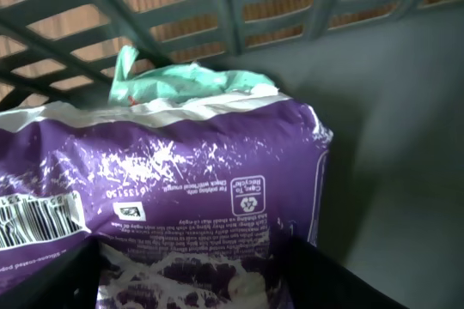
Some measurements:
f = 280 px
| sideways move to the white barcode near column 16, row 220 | 53 mm to the left |
